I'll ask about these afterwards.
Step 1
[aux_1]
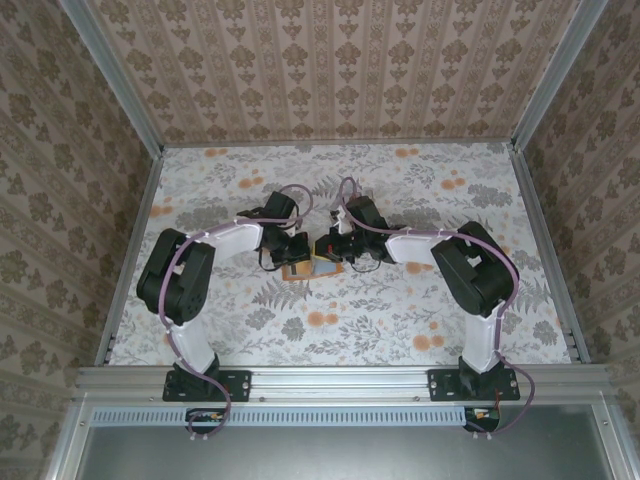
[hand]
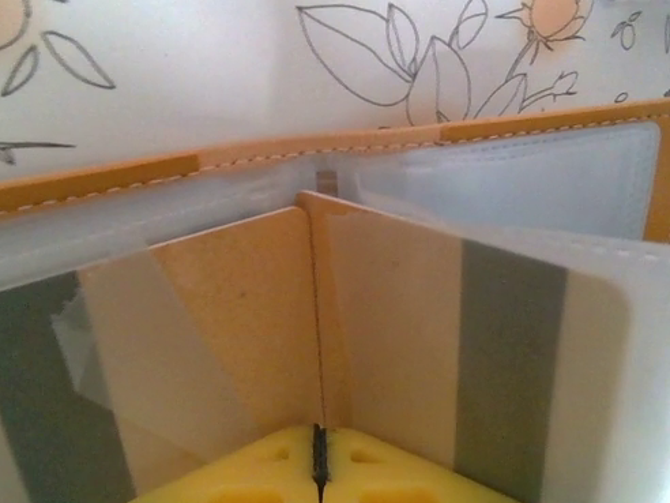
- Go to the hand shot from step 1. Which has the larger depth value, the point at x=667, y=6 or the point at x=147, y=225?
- The point at x=667, y=6.
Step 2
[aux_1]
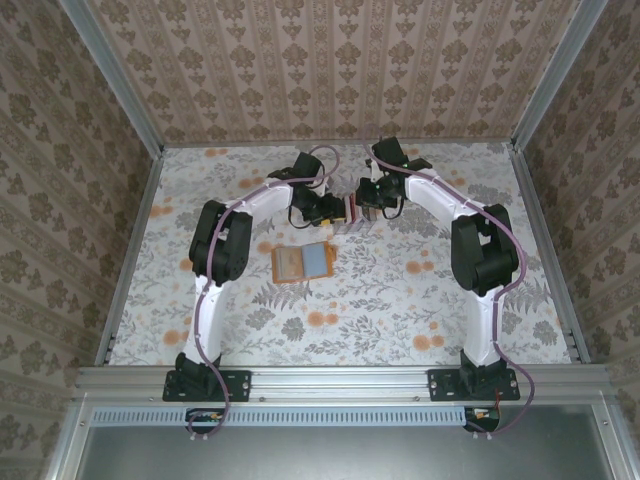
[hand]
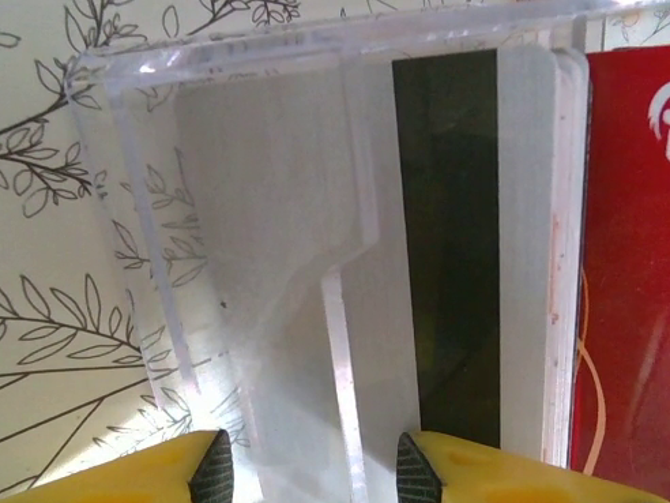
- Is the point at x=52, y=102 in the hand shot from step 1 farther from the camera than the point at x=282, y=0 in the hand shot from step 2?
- No.
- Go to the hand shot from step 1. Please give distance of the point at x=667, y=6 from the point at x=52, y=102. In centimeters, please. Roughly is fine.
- About 13 cm.
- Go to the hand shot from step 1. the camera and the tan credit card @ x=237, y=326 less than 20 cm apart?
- Yes.
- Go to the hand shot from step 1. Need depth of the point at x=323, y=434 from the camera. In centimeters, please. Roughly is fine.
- About 8 cm.
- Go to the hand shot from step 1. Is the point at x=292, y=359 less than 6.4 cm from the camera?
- No.
